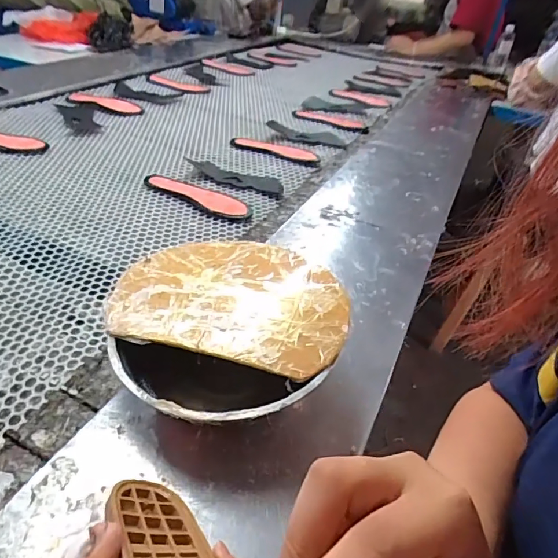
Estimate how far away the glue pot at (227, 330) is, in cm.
47.0
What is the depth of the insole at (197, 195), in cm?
83.5
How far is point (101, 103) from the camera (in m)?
1.214
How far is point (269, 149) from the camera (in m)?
1.044
